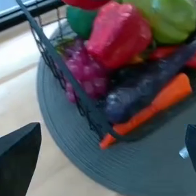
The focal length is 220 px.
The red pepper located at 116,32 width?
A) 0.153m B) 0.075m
B

